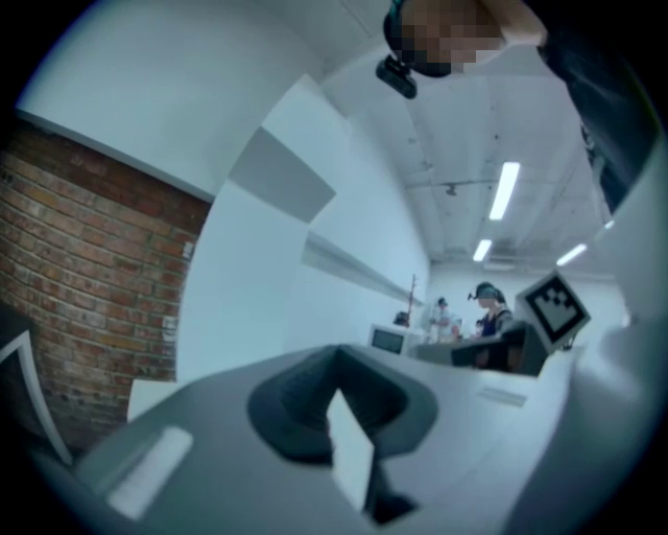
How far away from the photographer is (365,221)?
4.037 feet

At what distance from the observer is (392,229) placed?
1754 mm

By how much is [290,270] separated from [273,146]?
18.58 inches

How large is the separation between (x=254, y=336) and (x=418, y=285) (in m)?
3.375

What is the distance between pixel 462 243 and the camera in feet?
12.203

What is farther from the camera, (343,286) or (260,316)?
(343,286)

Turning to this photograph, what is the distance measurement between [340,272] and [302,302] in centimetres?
42.5

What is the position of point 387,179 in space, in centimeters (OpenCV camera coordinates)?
(61.7, -102.4, 166.0)

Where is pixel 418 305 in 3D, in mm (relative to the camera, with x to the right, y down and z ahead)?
(2217, 1049, 3871)

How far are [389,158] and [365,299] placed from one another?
1806 millimetres

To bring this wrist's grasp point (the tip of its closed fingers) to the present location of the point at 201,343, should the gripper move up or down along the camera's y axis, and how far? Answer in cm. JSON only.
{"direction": "down", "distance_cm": 19.5}

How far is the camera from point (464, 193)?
7.275ft

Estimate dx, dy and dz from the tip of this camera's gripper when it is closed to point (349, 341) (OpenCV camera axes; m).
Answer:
(0.122, 0.641, 1.270)

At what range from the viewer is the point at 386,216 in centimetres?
160.4

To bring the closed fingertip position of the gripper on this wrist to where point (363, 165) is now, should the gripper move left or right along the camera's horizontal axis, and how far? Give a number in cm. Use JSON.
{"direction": "right", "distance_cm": 23.8}

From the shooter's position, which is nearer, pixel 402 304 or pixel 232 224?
pixel 232 224

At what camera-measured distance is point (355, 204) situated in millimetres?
1103

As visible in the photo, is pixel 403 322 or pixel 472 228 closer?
pixel 403 322

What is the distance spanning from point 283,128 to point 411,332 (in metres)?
1.398

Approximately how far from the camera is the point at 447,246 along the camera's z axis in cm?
411.0

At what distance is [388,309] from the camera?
2179 millimetres

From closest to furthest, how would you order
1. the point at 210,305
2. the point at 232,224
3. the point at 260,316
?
the point at 210,305
the point at 232,224
the point at 260,316

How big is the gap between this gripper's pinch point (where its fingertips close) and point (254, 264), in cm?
52.8

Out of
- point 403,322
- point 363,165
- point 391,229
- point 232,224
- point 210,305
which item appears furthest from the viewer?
point 403,322

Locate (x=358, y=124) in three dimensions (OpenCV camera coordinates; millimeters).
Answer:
(216, -1307, 1156)

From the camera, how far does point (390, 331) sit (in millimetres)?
1178

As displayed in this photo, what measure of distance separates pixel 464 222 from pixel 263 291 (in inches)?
162.02
